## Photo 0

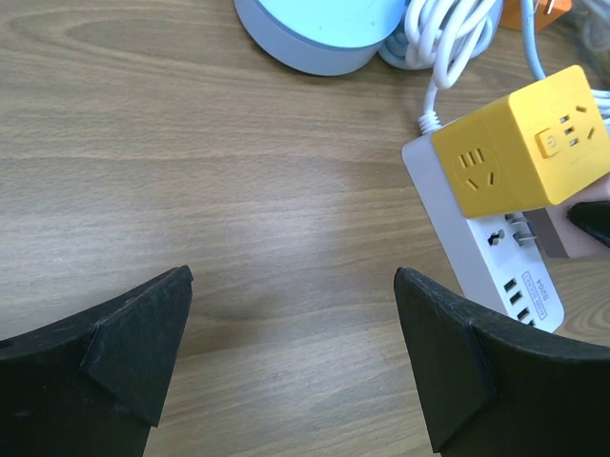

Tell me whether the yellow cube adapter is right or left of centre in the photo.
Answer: right
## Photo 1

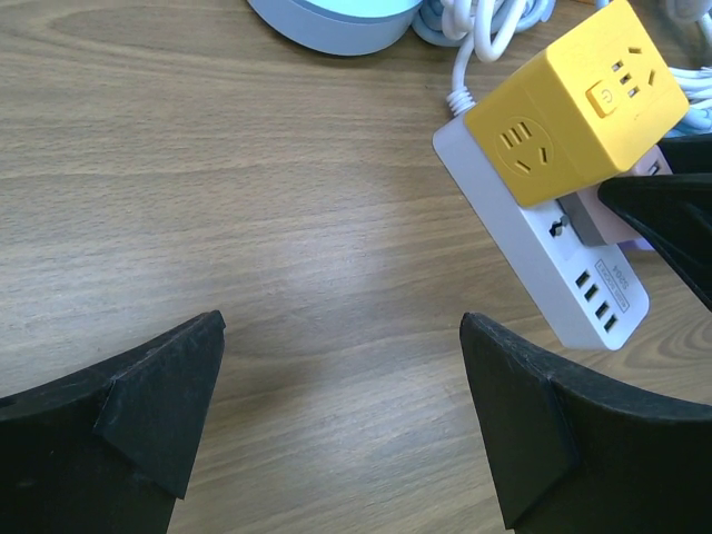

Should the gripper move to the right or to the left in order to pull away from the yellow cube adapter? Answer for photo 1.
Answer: left
